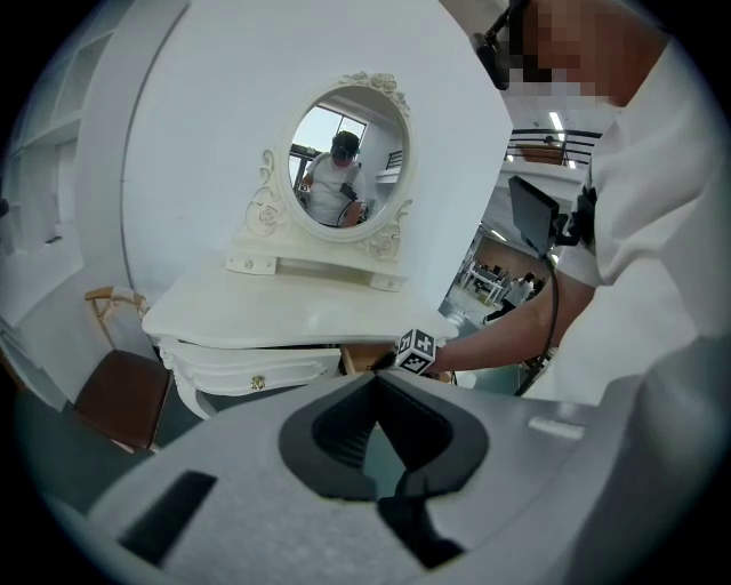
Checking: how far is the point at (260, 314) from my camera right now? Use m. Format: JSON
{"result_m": 0.39}
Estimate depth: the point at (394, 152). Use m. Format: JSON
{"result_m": 0.62}
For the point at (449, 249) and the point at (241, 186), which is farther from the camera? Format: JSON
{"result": "point at (449, 249)"}
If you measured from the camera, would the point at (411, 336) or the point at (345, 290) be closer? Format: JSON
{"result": "point at (411, 336)"}
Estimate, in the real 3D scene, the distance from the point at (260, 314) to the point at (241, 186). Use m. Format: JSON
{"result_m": 0.47}
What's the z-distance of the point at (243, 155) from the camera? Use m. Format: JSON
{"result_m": 0.42}
